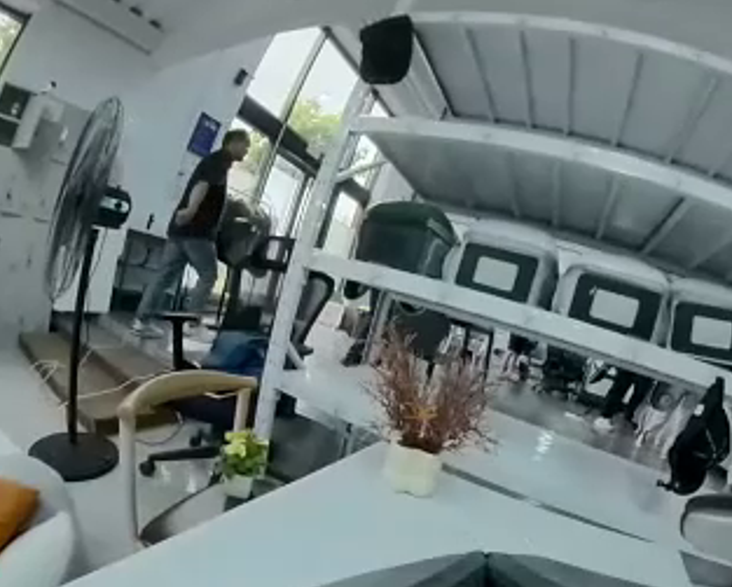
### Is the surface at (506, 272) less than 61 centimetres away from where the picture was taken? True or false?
False

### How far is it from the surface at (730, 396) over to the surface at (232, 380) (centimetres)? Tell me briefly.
116.1 centimetres or so.

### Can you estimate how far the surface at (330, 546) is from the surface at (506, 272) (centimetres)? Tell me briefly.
I'd say 80.8 centimetres.

